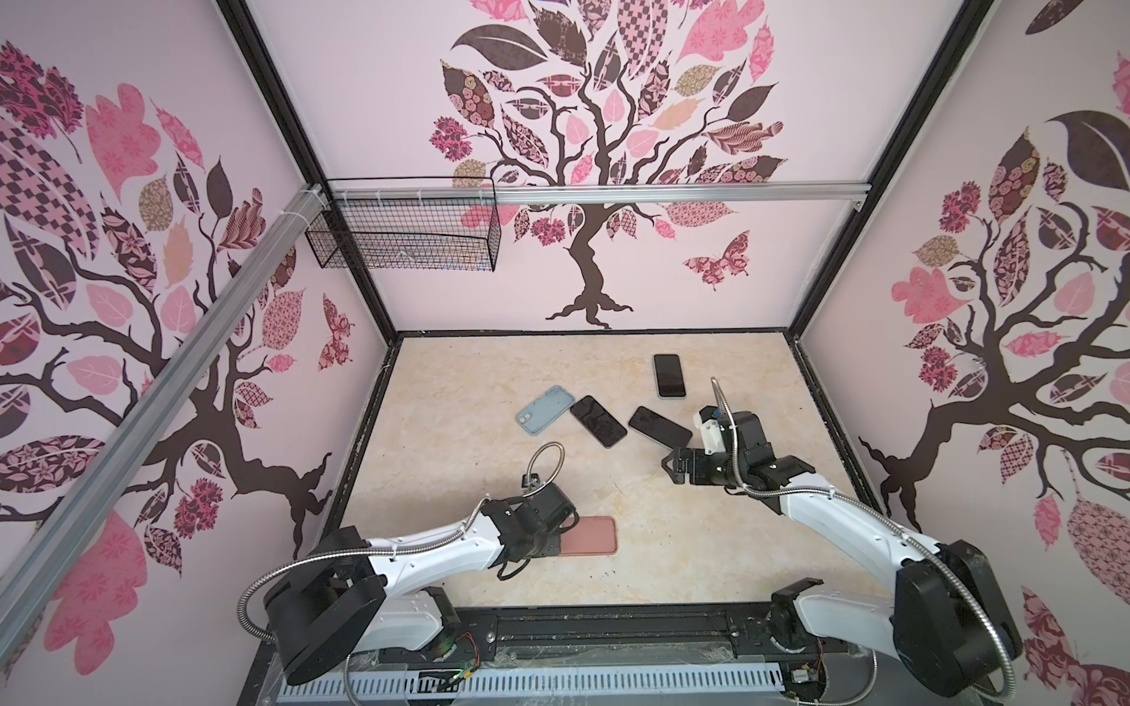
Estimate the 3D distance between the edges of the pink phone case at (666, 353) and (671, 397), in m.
0.14
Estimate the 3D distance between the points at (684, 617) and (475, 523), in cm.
46.6
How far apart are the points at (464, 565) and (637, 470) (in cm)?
50.1
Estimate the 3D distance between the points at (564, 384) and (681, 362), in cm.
32.5
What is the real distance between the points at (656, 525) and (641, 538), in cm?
4.3
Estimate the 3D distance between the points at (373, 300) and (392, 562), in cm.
85.2
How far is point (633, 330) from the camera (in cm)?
127.5
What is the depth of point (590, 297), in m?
1.20
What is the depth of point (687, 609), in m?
0.78
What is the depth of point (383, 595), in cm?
45.5
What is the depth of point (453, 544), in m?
0.53
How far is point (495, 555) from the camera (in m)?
0.58
